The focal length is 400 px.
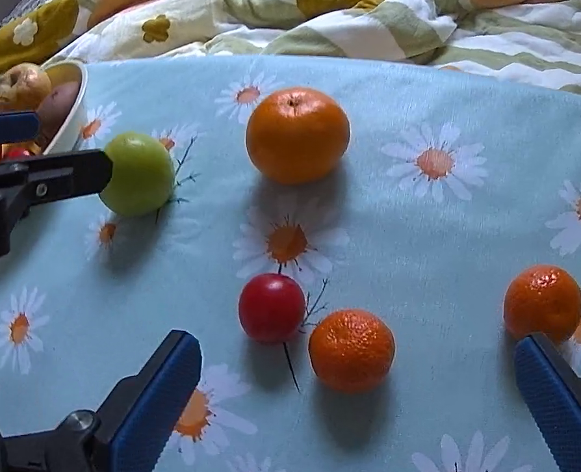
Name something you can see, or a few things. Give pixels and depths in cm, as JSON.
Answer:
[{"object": "bowl", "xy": [76, 108], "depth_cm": 28.0}]

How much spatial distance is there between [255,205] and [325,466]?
0.147 m

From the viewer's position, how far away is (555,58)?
1.548ft

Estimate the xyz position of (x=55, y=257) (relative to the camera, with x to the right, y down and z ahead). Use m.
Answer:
(-0.173, 0.016, 0.255)

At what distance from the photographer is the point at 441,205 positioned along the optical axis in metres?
0.205

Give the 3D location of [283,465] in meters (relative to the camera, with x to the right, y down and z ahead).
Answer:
(-0.007, 0.104, 0.160)

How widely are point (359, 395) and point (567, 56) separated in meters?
0.613

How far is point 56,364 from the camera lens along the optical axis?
213mm

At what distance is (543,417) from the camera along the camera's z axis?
0.082 metres

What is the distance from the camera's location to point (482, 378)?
0.517 ft

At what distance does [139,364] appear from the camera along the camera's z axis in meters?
0.201

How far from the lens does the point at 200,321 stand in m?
0.205

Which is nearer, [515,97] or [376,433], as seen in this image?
[376,433]

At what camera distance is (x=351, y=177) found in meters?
0.227

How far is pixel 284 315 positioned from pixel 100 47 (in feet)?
2.606

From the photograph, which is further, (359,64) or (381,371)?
(359,64)

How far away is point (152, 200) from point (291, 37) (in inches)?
14.23

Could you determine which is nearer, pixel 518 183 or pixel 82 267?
pixel 518 183
